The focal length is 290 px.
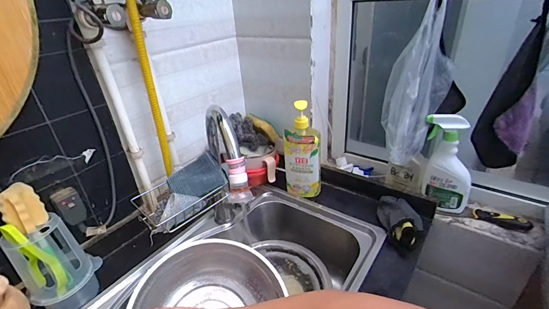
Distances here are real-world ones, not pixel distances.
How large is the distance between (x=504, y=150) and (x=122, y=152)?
86.2 cm

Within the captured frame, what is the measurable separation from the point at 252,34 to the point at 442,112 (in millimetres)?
528

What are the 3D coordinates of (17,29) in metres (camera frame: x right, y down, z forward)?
(-0.362, -0.177, 0.410)

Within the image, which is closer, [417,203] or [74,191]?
[74,191]

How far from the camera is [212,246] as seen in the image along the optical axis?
53.3cm

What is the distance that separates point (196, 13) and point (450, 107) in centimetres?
64.7

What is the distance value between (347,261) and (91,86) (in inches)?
28.18

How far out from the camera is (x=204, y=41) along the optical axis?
765 mm

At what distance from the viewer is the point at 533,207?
667 millimetres

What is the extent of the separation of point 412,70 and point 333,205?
1.263ft

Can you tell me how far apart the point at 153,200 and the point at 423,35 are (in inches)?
28.84

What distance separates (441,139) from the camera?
2.203 feet

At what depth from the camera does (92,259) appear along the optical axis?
23.36 inches

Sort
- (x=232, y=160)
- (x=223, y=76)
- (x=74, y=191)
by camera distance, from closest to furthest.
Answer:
(x=232, y=160), (x=74, y=191), (x=223, y=76)

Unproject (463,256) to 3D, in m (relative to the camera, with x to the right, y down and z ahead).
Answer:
(0.464, 0.251, 0.710)

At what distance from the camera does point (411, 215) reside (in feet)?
2.090

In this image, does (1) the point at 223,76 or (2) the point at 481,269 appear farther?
(1) the point at 223,76

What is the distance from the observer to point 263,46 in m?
0.814

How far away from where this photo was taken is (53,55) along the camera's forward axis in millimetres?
527

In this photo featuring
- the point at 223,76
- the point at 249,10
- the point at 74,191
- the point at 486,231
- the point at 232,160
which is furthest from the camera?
the point at 223,76

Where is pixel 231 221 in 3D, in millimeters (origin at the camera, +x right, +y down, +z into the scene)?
(-113, 175, 760)

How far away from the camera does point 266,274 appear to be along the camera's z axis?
52.8 centimetres

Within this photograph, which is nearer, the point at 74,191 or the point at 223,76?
the point at 74,191
